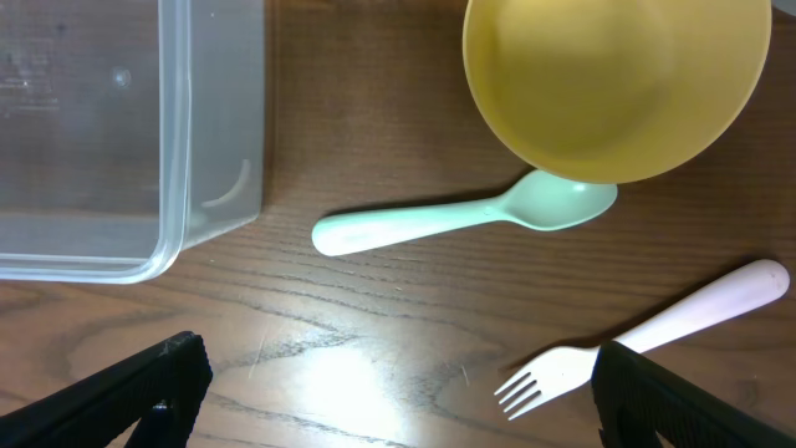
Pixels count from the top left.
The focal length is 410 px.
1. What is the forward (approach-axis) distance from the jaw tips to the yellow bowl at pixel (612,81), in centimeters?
14.5 cm.
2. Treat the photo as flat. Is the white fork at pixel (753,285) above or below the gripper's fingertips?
Above.
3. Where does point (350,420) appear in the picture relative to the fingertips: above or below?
Below.
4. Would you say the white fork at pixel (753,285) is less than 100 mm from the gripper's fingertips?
No.
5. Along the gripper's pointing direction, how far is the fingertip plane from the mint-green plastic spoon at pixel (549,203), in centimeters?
12.2 cm.
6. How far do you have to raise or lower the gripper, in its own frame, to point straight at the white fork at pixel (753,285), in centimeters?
Down: 4.3 cm.
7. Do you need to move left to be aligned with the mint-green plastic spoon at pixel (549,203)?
No.
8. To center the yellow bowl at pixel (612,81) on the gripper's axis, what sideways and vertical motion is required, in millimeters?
Right: 111 mm; up: 52 mm.
